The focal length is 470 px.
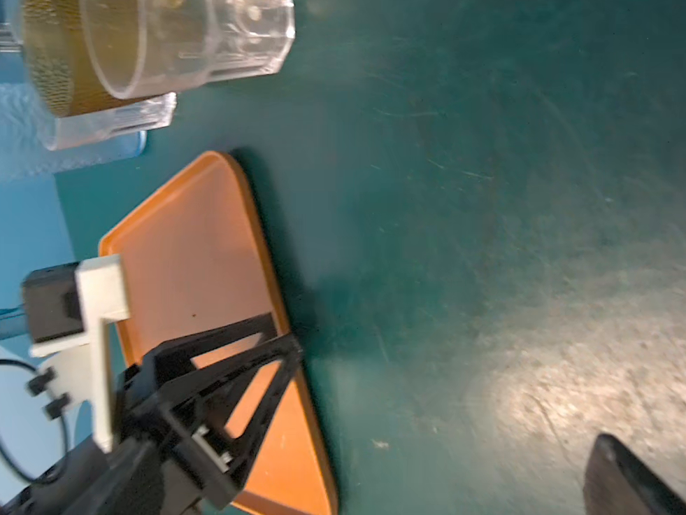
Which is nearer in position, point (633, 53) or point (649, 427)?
point (633, 53)

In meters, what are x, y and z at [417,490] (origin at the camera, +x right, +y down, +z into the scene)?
(0.042, 0.118, 0.277)

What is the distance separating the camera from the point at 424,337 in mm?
244

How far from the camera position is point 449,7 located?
0.19 m

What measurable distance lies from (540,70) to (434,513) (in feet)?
0.72

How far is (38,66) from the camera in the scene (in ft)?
1.01

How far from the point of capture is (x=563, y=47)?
15.9 centimetres

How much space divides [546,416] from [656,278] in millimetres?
74

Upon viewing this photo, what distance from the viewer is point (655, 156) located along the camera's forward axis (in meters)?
0.15

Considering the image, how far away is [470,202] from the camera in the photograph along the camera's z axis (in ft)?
0.67

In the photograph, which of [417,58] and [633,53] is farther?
[417,58]

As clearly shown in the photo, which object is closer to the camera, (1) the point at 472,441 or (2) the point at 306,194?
(1) the point at 472,441

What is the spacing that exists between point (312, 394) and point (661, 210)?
0.808 feet

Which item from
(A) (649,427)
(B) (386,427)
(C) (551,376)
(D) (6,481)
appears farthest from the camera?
(D) (6,481)

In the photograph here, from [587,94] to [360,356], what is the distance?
184 mm

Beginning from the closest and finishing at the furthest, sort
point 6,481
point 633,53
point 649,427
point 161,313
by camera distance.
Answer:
point 633,53 < point 649,427 < point 161,313 < point 6,481

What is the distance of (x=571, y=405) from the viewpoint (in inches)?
7.64

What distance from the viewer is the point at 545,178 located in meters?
0.18

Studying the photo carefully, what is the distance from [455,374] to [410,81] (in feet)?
0.44

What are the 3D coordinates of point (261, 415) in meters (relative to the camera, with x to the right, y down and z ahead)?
(-0.044, 0.080, 0.279)

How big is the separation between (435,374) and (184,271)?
286mm

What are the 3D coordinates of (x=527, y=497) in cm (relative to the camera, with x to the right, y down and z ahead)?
(8.3, 9.9, 22.2)

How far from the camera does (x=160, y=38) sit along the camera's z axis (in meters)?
0.21
